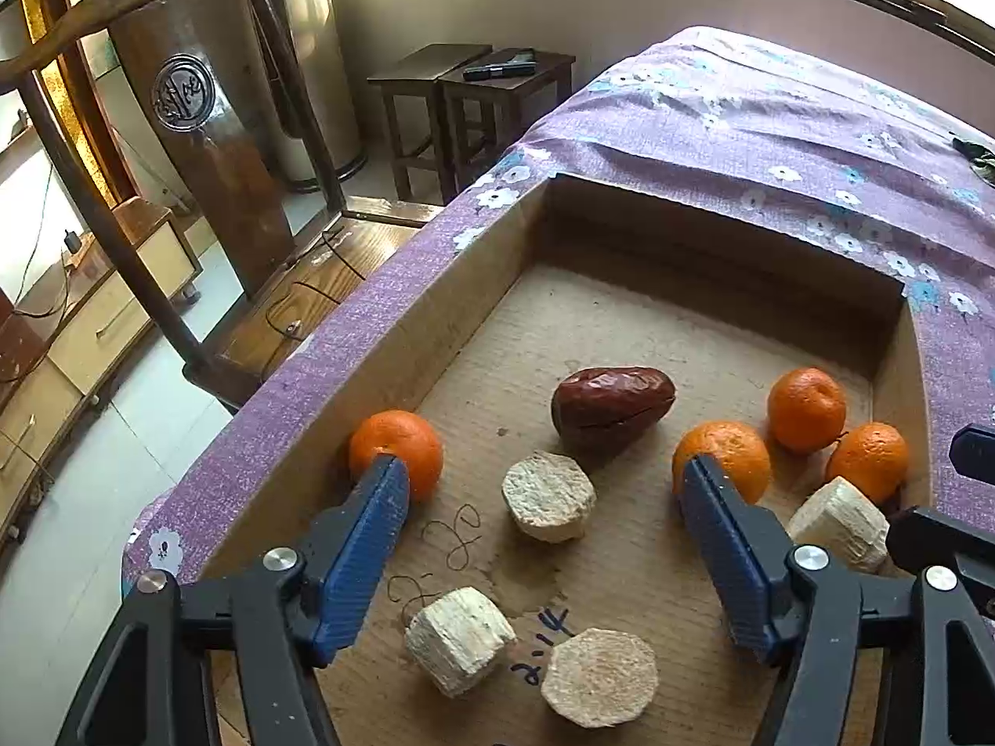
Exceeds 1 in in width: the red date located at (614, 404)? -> yes
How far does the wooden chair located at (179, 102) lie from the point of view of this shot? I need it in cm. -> 42.5 cm
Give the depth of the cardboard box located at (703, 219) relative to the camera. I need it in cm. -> 23.0 cm
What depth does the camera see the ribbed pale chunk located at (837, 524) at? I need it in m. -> 0.123 m
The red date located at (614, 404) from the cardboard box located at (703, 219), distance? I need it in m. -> 0.121 m
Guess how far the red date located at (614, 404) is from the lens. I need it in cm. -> 16.1 cm
